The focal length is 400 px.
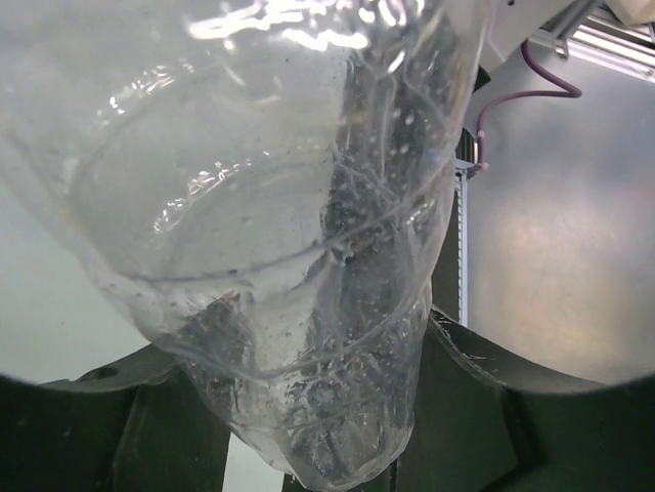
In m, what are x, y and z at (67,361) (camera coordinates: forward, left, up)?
(0.315, 0.210, -0.089)

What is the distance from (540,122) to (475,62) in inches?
10.41

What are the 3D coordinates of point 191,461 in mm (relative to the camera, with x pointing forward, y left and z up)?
(85, 30, -46)

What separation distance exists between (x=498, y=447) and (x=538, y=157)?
0.54m

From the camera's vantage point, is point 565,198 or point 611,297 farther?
point 565,198

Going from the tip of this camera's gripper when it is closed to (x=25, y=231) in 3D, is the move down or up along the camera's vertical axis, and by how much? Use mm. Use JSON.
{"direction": "up", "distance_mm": 33}

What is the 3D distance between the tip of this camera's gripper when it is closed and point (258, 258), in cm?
16.8

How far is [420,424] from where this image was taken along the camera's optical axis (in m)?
0.12

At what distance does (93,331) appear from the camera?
0.33m

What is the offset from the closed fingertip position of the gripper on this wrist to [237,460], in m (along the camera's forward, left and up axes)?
(0.169, 0.073, -0.152)

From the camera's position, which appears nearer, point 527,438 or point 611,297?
point 527,438

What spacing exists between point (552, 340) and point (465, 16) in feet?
1.08

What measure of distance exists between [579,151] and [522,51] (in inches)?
7.01

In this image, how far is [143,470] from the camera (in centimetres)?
6.8

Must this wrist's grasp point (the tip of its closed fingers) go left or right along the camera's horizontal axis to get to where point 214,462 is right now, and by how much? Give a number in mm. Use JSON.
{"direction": "left", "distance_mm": 28}

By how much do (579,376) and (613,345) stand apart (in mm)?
64

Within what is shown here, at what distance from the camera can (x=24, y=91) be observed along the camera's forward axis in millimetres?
301

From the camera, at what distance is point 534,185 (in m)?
0.50

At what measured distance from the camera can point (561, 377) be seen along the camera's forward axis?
2.75 inches

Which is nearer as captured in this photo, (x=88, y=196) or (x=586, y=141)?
(x=88, y=196)

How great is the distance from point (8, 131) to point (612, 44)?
844 millimetres

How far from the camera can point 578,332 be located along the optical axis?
17.20 inches

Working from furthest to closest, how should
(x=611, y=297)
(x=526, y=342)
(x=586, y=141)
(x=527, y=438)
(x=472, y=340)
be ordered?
1. (x=586, y=141)
2. (x=611, y=297)
3. (x=526, y=342)
4. (x=472, y=340)
5. (x=527, y=438)

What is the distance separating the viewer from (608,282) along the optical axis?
0.47m

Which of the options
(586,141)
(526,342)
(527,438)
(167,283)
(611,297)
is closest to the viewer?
(527,438)

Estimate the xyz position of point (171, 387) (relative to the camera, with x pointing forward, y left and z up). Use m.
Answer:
(0.075, 0.030, -0.026)

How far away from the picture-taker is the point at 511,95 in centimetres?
55.5
